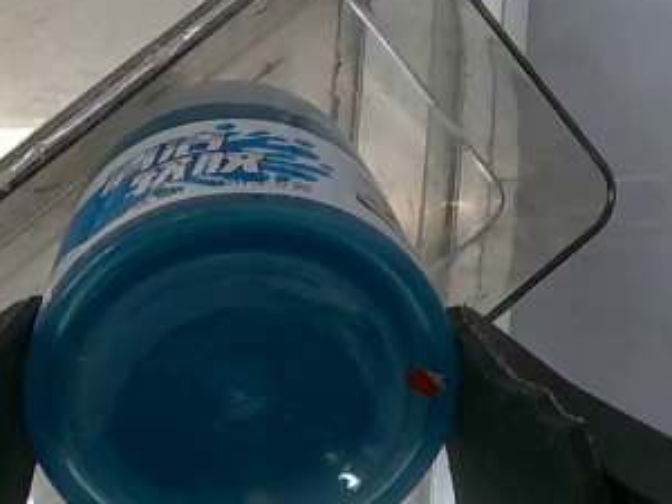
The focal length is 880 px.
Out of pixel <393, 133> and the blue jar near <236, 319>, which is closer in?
the blue jar near <236, 319>

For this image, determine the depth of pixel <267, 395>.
12.4 cm

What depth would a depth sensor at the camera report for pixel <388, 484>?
12.8 cm

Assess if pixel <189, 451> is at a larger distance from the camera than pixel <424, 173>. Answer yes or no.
no

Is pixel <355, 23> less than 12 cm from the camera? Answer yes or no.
no

